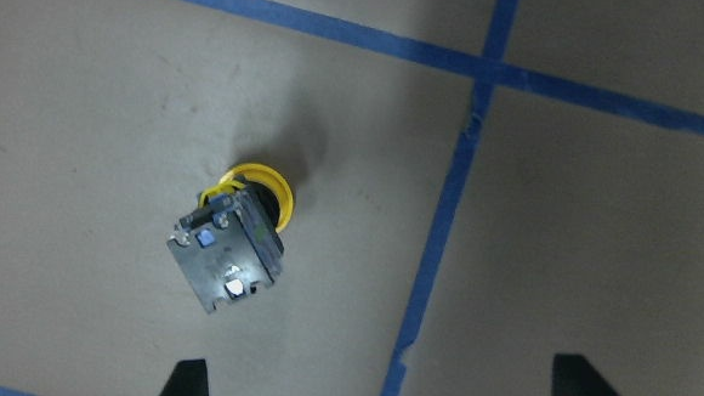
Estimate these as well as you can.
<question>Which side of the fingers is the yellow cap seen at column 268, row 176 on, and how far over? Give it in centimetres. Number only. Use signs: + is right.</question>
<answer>-4.4</answer>
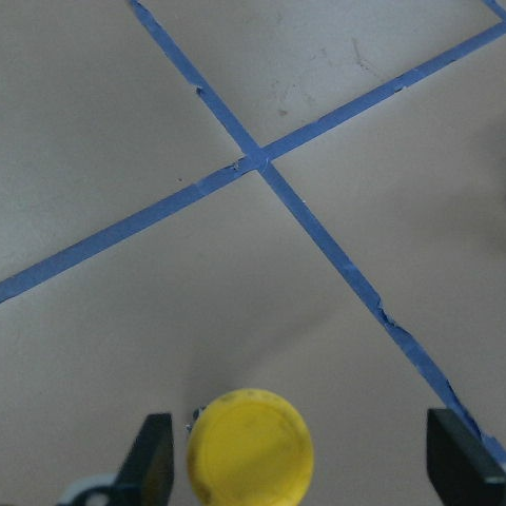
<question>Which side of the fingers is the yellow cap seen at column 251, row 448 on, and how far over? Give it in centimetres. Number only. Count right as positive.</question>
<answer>-1.5</answer>
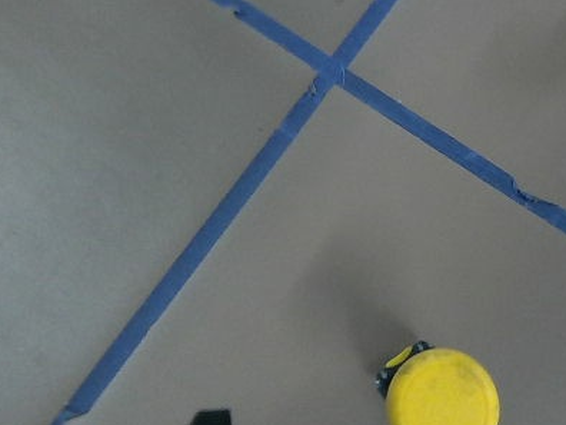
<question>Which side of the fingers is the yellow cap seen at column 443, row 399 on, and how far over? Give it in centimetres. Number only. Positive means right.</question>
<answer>+1.0</answer>
